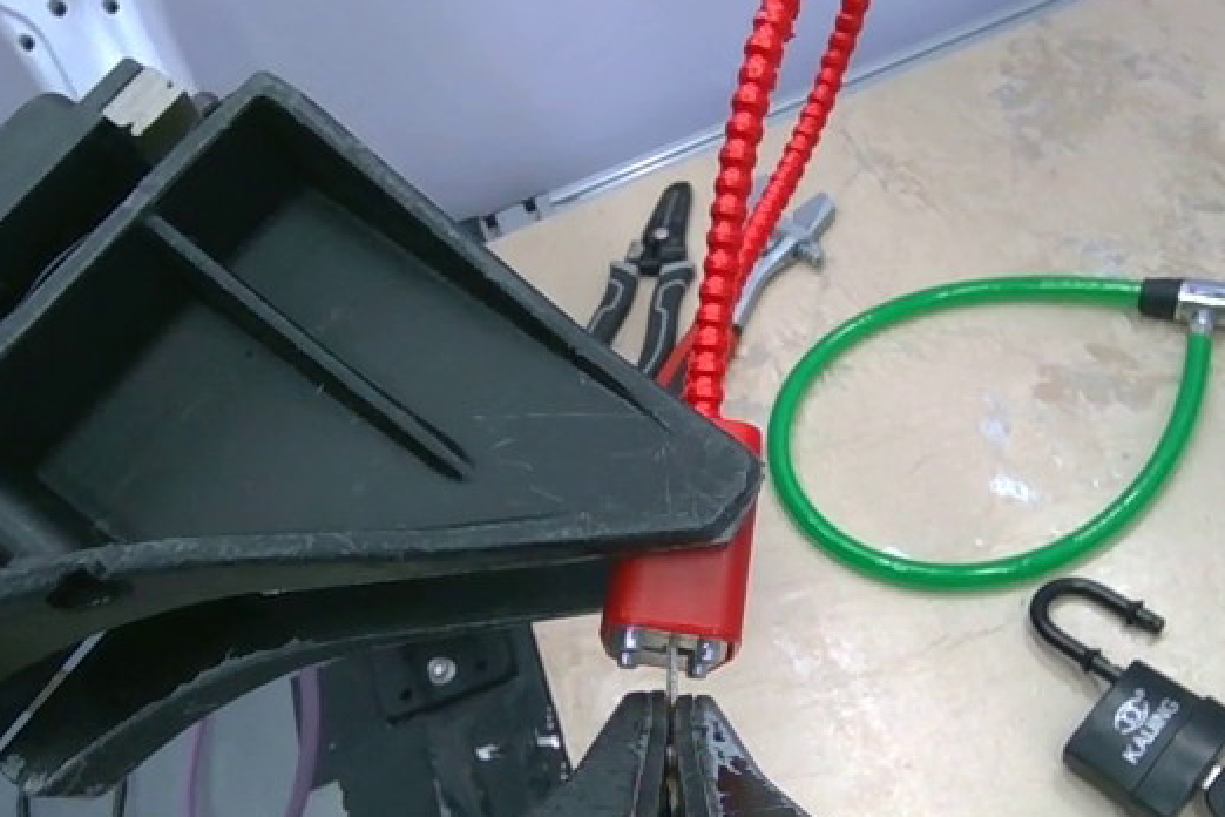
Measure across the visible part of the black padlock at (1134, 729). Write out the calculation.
Actual size ~ 5.5 cm
Edges: (1080, 773), (1186, 687)
Size in pixels = sqrt((1186 - 1080)**2 + (773 - 687)**2) = 136 px
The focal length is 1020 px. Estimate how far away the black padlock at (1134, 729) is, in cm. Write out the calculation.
Distance = focal length * actual size / size in pixels = 1020 * 5.5 / 136 = 41.2 cm
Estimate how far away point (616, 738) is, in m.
0.119
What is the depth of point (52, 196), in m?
0.126
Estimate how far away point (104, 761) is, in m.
0.161
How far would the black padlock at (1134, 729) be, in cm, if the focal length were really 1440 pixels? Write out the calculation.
Distance = focal length * actual size / size in pixels = 1440 * 5.5 / 136 = 58.2 cm
